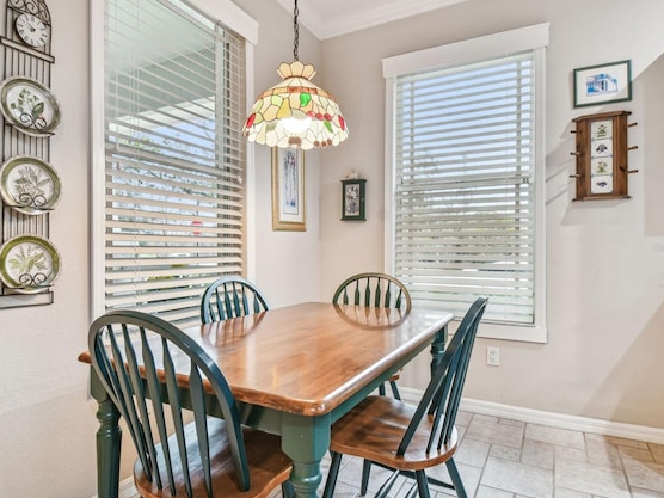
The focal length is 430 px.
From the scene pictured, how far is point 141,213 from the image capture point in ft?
6.40

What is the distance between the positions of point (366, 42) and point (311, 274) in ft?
5.99

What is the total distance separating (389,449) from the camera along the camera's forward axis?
54.1 inches

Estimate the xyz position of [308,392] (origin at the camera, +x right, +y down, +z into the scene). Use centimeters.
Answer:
(-6, 35, 104)

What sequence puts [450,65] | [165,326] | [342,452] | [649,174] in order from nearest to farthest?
1. [165,326]
2. [342,452]
3. [649,174]
4. [450,65]

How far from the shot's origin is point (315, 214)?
11.2 ft

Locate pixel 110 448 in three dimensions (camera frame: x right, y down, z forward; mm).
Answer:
(-681, 612, 1285)

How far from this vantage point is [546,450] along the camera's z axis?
7.86 ft

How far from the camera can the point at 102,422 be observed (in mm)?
1291

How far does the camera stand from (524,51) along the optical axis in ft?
9.13

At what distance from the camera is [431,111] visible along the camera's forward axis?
3.06 m

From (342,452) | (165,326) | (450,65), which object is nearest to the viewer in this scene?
(165,326)

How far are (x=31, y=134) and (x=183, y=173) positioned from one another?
796 millimetres

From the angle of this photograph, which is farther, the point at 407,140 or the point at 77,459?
the point at 407,140

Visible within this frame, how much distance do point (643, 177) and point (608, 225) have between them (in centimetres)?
31

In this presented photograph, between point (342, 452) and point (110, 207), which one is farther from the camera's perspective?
point (110, 207)

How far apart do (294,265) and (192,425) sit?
1680 mm

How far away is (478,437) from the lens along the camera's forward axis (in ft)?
8.33

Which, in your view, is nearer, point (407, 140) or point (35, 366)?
point (35, 366)

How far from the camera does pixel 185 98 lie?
226 cm

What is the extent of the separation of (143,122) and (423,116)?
1.92 m

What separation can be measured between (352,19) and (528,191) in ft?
5.96

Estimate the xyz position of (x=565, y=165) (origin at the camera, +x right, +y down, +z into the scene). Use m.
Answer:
(1.42, -0.51, 2.68)
